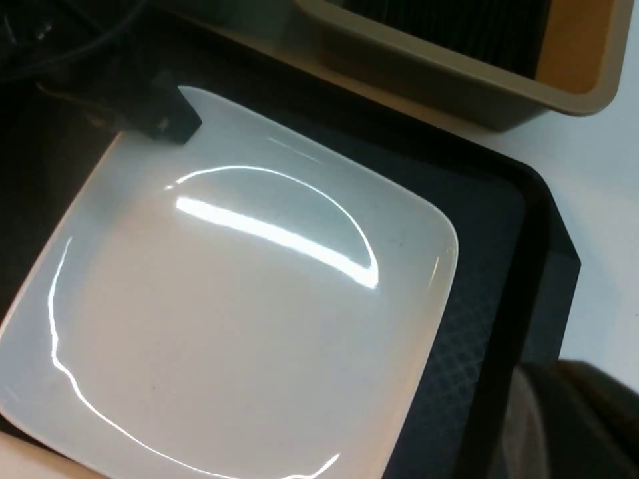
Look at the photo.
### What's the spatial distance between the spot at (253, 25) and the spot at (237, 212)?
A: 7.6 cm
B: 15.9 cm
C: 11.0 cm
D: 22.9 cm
B

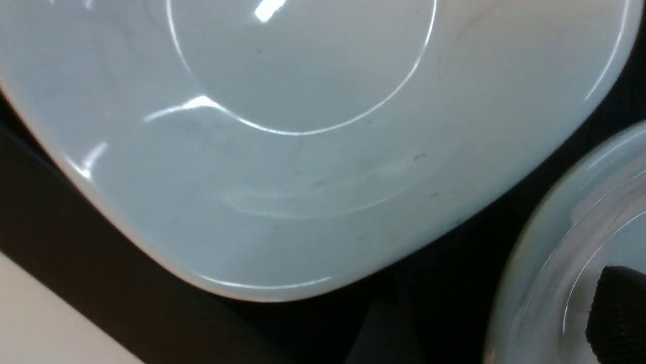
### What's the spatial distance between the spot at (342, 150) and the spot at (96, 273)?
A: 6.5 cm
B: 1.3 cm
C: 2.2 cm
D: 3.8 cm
A

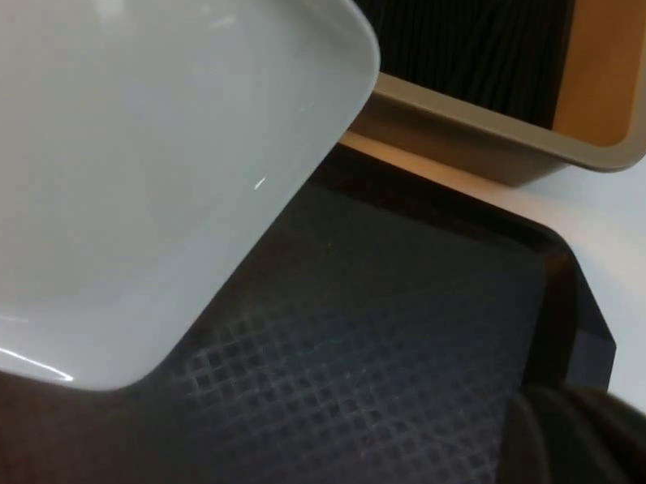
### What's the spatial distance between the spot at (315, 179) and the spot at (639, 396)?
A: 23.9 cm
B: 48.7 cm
A

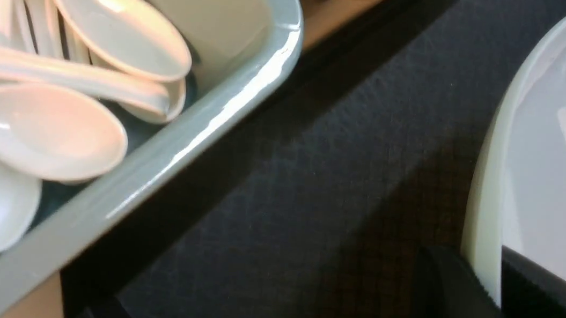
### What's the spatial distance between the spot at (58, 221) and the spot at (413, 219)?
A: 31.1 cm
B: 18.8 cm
B

